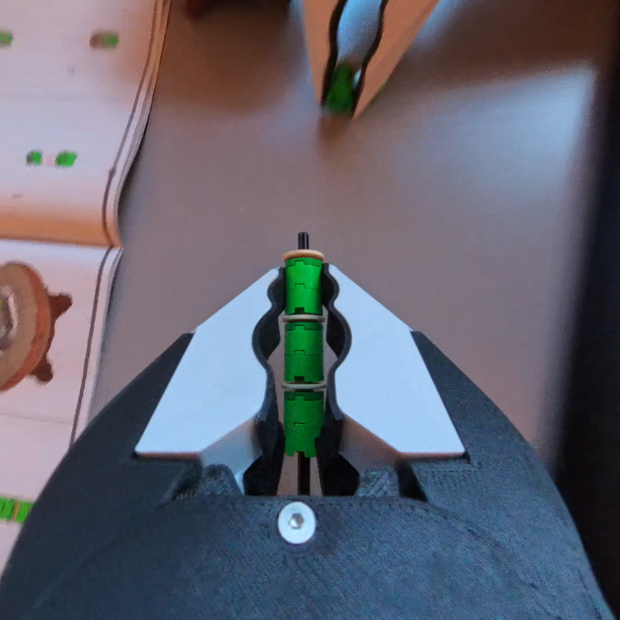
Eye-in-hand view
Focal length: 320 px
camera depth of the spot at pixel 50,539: 2.1 in
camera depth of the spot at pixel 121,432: 2.7 in
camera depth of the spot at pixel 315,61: 6.6 in
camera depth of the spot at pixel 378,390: 3.1 in
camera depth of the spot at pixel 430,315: 6.9 in
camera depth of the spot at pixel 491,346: 6.8 in
